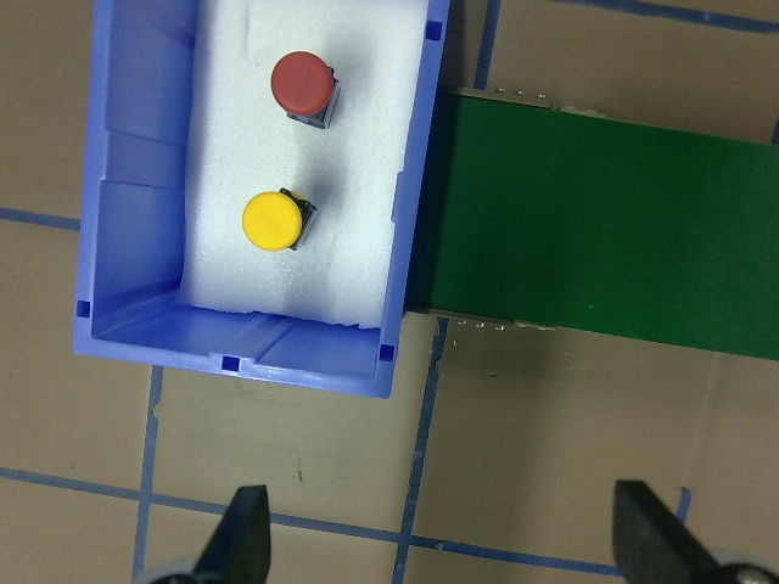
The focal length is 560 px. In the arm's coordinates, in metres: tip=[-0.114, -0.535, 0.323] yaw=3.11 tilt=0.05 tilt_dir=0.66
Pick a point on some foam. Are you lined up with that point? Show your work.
Foam: pixel (247, 151)
Spot straight below the gripper: (421, 311)
Gap right in the image ≈ -0.131 m
Gap up in the image ≈ 0.130 m
Image right, in the arm's axes = (cos(yaw), sin(yaw)) = (cos(3.11), sin(3.11)) = (-1.000, 0.032)
Image up, in the arm's axes = (-sin(yaw), cos(yaw)) = (-0.032, -1.000)
Move = gap right · image right + gap up · image up = -0.131 · (-1.000, 0.032) + 0.130 · (-0.032, -1.000) = (0.127, -0.134) m
Goal = tip + move = (-0.114, -0.535) + (0.127, -0.134) = (0.013, -0.669) m
Length of the move = √(0.127² + (-0.134)²) = 0.185 m
Lined up (within 0.02 m)? 0.185 ≥ 0.02, so no
